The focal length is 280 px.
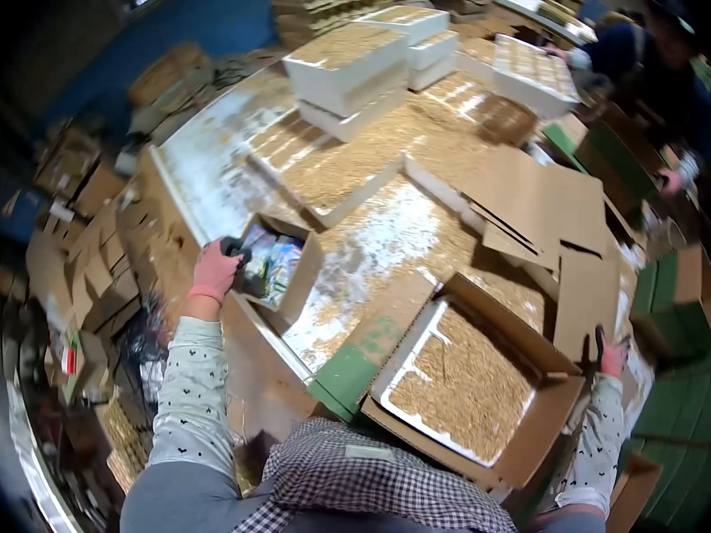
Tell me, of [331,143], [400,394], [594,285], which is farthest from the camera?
[331,143]

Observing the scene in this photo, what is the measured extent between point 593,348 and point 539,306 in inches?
7.09

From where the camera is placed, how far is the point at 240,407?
1.314m

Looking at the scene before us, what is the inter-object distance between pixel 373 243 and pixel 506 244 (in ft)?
0.963

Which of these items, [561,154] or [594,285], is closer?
[594,285]

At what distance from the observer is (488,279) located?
1.848 ft

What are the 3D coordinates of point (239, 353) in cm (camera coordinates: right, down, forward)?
(-67.6, 49.9, 143.3)

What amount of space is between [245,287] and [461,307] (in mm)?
434

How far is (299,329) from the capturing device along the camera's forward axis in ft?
1.852

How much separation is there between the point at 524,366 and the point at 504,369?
2.12 inches

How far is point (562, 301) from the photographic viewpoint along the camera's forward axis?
46.4cm

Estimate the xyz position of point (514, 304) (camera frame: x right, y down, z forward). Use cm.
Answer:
(35.9, 8.4, 54.2)

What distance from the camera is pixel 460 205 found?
0.576m

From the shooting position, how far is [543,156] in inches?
27.07

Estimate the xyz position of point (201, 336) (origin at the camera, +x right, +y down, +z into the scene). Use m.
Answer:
(-0.210, 0.094, 0.321)

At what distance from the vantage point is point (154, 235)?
5.529 feet

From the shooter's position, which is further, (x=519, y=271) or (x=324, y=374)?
(x=519, y=271)

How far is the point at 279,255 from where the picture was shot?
561 millimetres

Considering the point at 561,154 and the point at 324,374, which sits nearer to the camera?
the point at 324,374

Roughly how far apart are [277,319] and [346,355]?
18.5 centimetres

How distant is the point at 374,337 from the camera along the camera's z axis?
0.479m

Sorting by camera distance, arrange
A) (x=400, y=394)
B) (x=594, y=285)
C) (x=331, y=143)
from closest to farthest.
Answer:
(x=400, y=394), (x=594, y=285), (x=331, y=143)

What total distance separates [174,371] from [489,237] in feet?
1.948
